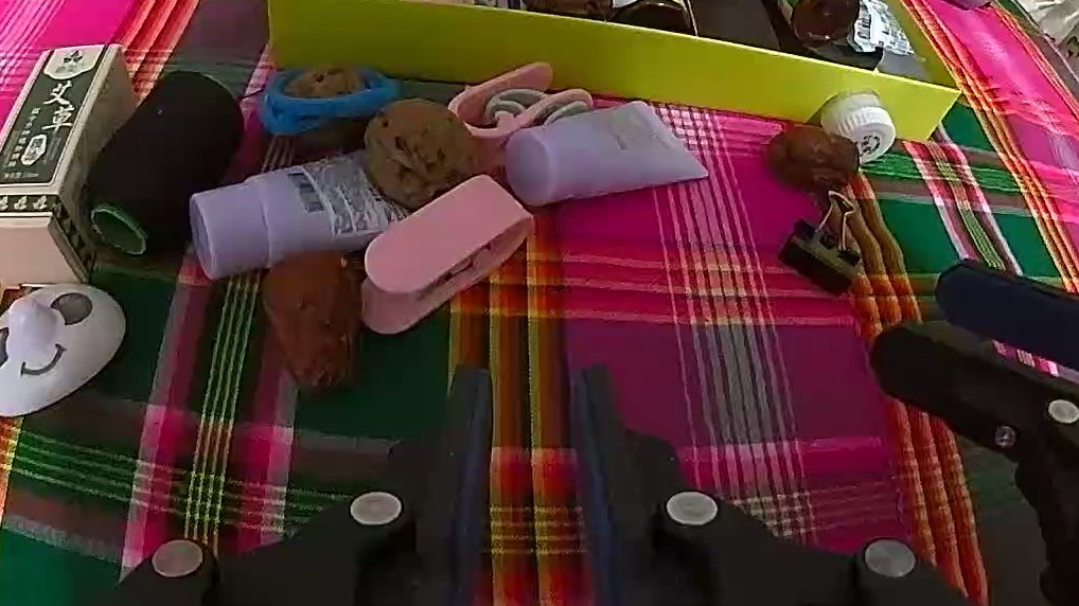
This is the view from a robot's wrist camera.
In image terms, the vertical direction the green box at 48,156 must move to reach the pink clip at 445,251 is down.
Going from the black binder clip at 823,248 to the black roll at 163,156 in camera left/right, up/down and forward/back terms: 191 mm left, 26 mm up and 52 mm back.
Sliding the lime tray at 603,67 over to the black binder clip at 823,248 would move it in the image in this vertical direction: down.
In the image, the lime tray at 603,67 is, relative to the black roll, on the right.
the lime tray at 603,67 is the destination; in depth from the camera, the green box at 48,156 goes farther
